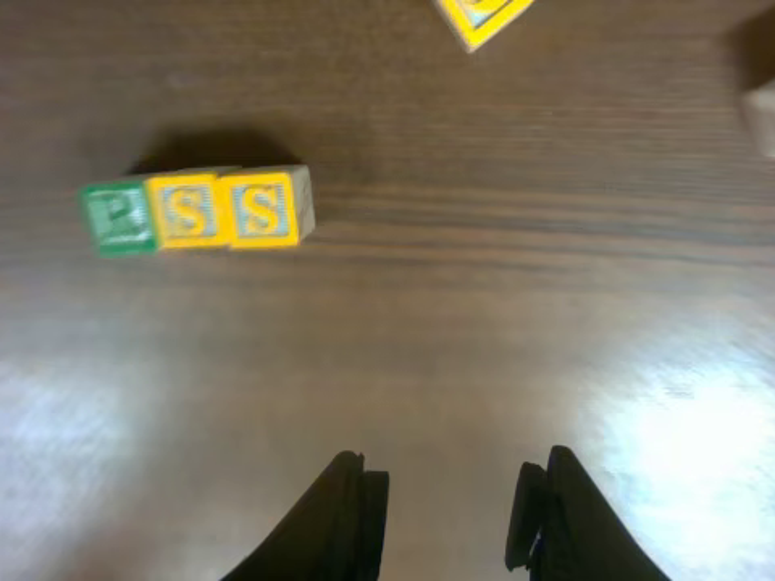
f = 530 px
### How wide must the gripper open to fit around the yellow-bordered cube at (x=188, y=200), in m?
0.033

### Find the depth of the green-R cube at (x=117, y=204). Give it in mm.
219

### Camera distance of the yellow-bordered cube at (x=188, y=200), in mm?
216

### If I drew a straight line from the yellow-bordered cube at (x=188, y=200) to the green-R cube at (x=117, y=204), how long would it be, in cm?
3.1

